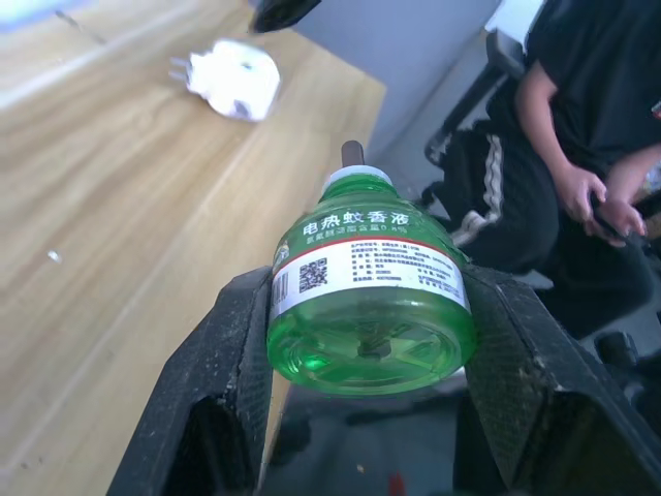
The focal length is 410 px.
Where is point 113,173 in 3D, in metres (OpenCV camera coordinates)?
(-0.141, -0.048, 0.269)

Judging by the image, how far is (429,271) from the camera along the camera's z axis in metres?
0.074

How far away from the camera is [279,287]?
0.261ft

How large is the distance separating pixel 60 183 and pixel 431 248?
0.252 m

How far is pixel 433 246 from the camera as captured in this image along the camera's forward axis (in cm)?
7.9

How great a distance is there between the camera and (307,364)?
0.083 metres

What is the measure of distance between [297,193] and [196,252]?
0.354 ft

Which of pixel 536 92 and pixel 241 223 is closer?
pixel 241 223

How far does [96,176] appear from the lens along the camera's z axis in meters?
0.262

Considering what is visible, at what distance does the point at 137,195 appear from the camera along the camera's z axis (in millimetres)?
267

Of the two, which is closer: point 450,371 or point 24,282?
point 450,371

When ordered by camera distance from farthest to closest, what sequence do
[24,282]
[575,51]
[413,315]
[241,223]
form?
[575,51] > [241,223] > [24,282] > [413,315]

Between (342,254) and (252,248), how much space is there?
21.4 cm

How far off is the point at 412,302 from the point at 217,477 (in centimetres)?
4.2

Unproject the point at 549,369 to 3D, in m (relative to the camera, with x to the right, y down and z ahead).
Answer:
(0.033, 0.018, 0.059)

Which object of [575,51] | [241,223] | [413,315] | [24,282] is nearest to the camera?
[413,315]

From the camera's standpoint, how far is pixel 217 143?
0.331 m

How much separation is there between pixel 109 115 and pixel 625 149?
3.413ft

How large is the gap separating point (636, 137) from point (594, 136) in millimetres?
96

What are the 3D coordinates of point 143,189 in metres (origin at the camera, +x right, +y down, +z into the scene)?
(-0.122, -0.037, 0.271)

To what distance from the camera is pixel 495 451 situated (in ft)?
0.240

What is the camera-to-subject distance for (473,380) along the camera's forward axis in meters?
0.083
